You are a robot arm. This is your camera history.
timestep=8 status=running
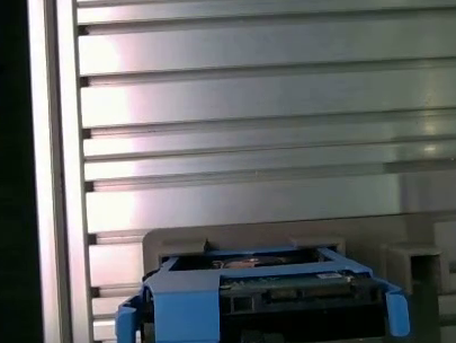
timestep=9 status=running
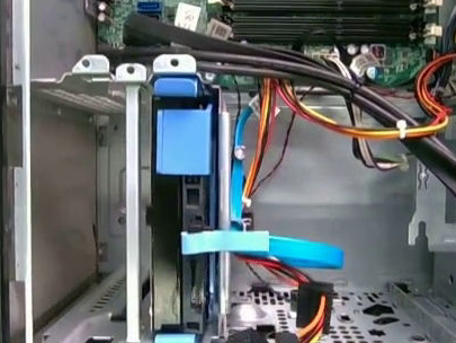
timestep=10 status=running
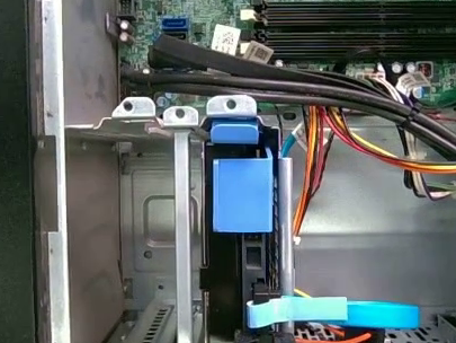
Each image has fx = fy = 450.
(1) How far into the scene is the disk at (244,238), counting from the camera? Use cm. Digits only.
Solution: 16.1
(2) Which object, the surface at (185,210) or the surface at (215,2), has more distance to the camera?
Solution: surface at (215,2)
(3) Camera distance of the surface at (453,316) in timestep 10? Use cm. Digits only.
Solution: 31.0
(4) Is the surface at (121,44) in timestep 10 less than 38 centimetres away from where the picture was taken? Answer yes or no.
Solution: Yes
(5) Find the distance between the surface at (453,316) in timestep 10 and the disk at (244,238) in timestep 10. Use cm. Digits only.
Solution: 22.8
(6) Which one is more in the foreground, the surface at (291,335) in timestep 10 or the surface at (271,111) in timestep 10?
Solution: surface at (291,335) in timestep 10
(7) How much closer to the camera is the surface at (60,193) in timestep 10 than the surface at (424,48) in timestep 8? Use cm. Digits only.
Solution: 19.2
